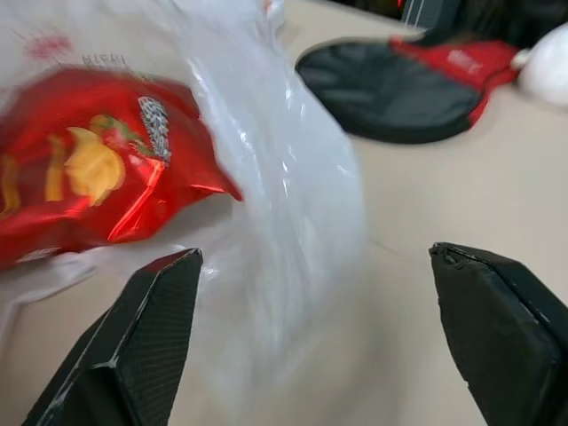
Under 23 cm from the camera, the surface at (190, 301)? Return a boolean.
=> True
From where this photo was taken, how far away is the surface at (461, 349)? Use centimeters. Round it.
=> ~8 cm.
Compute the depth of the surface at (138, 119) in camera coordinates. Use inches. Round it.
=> ~6 in.
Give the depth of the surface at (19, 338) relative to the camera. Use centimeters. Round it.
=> ~15 cm.
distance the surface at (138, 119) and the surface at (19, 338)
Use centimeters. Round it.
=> ~11 cm.
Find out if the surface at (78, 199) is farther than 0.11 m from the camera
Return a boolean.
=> True
